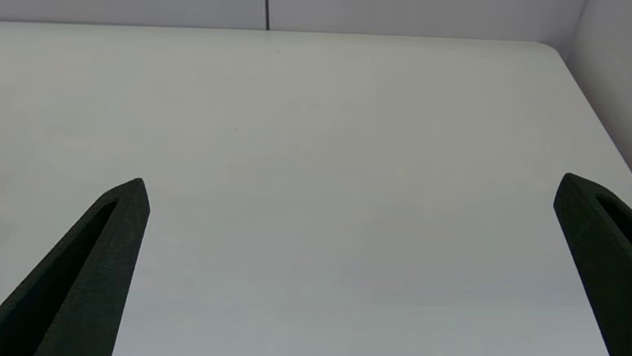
camera range gap the point at 15,201 over the point at 535,320	8 cm
the point at 311,143 depth	54 cm
the point at 55,134 depth estimate	54 cm
measured depth of the point at 461,59	69 cm
